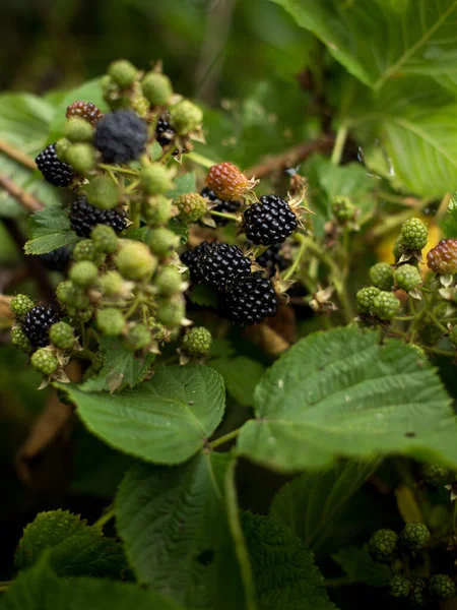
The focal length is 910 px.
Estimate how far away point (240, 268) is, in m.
0.279
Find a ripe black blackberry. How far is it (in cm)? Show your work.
Position in the image: (216, 264)
Edge pixels: (181, 259), (250, 266)
Size in pixels = sqrt((250 - 181)**2 + (266 - 259)**2) = 69 px
True size ~ 2.1 cm
Depth = focal length * true size / size in pixels = 910 * 2.1 / 69 = 27.7 cm
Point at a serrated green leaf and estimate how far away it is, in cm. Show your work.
Position in the image: (157, 414)
Edge pixels: (82, 420), (222, 406)
Size in pixels = sqrt((222 - 82)**2 + (420 - 406)**2) = 141 px
True size ~ 4.1 cm
Depth = focal length * true size / size in pixels = 910 * 4.1 / 141 = 26.5 cm
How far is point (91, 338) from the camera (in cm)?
28.1
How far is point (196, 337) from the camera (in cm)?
28.2
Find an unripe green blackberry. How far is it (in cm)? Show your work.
Position in the image: (134, 260)
Edge pixels: (119, 241), (148, 276)
Size in pixels = sqrt((148 - 119)**2 + (276 - 241)**2) = 45 px
True size ~ 1.2 cm
Depth = focal length * true size / size in pixels = 910 * 1.2 / 45 = 24.3 cm
